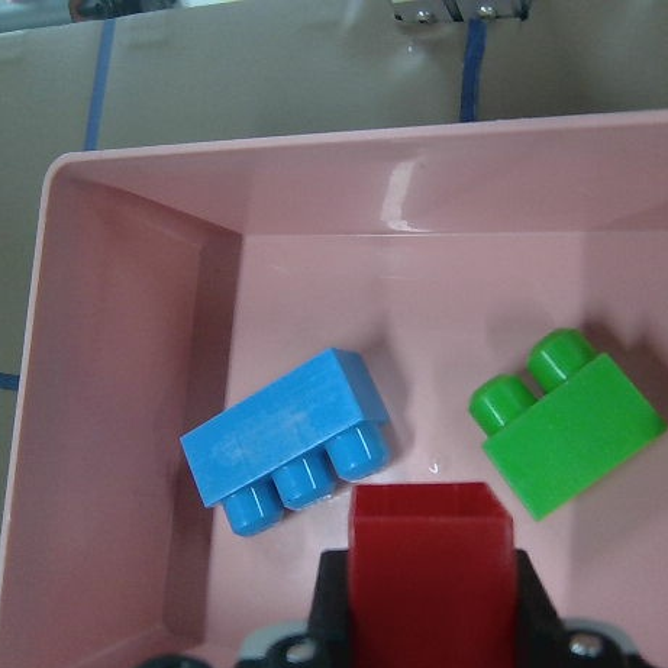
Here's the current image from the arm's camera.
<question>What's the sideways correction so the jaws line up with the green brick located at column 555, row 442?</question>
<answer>Right 60 millimeters</answer>
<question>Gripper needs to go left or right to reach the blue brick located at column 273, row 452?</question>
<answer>Left</answer>
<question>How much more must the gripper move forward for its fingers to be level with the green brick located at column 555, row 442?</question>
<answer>110 millimeters</answer>
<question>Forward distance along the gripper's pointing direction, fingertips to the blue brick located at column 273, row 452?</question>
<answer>157 millimeters</answer>
